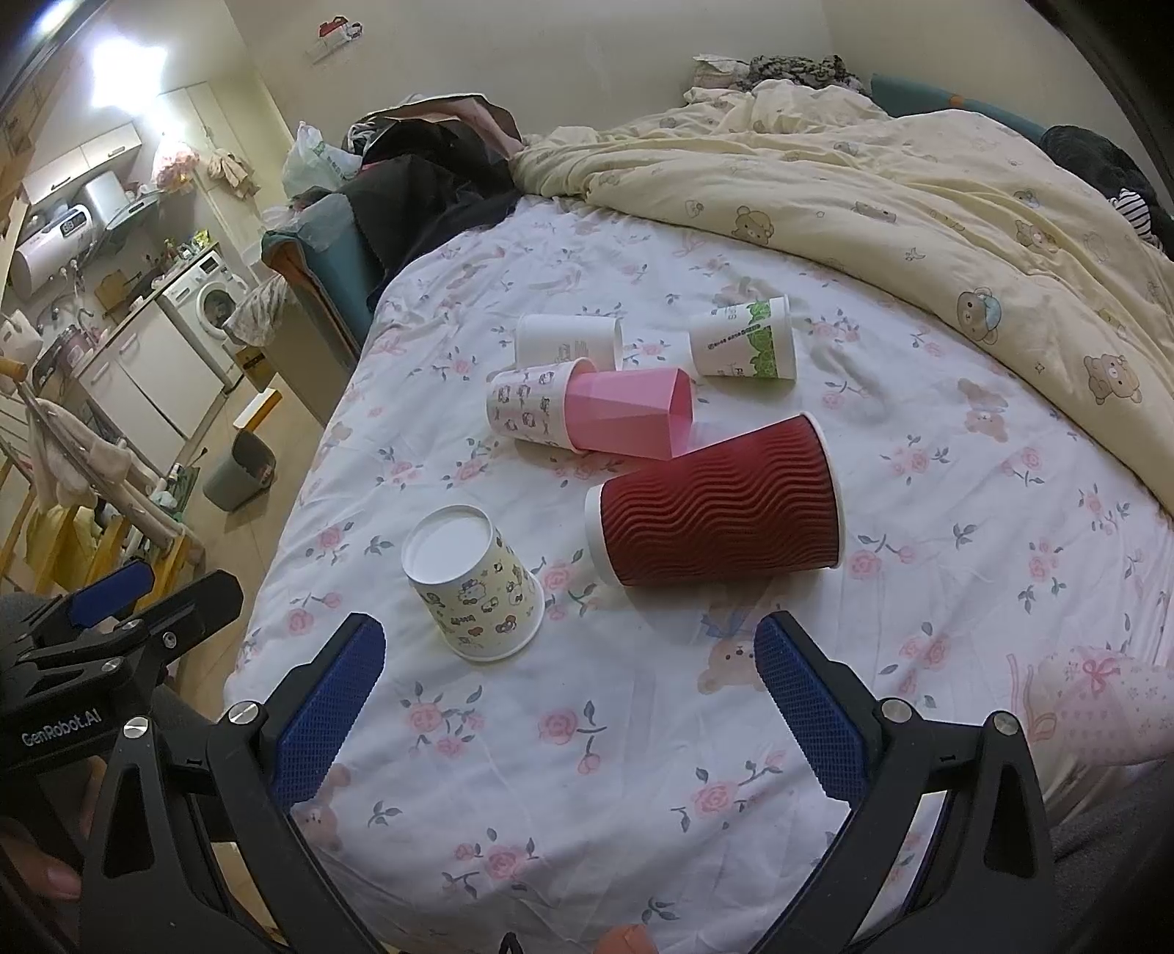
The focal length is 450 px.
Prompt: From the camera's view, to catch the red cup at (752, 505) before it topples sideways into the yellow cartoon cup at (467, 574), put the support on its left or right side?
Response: left

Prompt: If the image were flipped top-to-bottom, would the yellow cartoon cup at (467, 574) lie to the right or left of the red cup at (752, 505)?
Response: left

